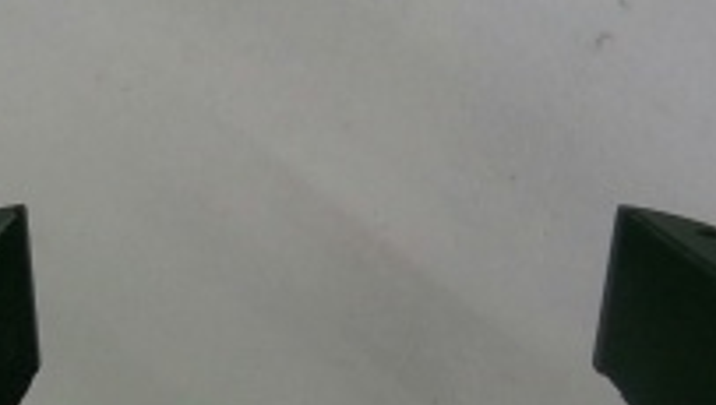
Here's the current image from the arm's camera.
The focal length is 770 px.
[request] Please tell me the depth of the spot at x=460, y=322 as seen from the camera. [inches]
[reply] 7 in.
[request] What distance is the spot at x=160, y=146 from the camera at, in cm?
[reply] 19 cm.
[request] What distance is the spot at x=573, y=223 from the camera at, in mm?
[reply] 188 mm.
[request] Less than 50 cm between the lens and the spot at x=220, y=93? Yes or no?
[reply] Yes.
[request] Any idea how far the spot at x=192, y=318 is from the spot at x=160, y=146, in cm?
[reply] 5 cm.
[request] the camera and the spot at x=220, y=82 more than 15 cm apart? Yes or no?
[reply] Yes.
